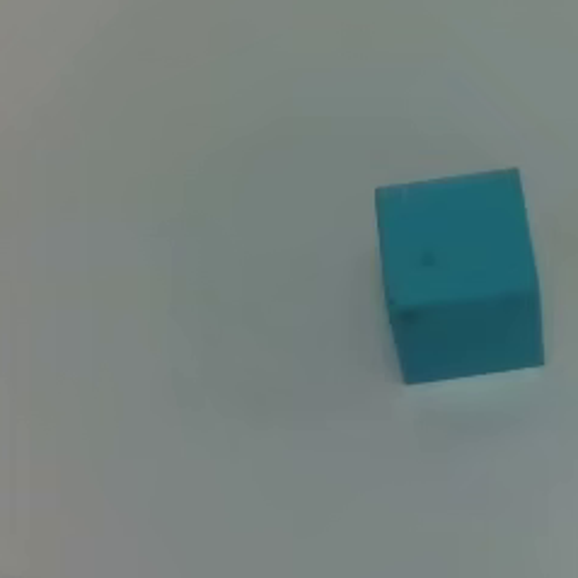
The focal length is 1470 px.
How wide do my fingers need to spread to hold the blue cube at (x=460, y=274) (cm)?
3.9 centimetres
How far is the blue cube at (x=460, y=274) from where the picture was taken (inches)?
14.5 inches
